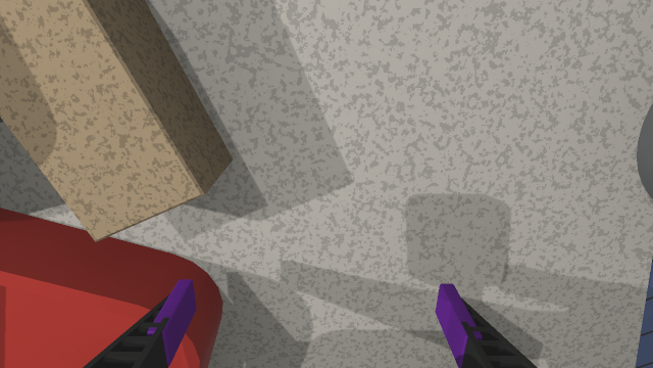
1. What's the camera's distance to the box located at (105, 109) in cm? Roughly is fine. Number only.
11
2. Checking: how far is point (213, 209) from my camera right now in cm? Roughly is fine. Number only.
16
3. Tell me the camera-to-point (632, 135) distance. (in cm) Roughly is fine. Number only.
15
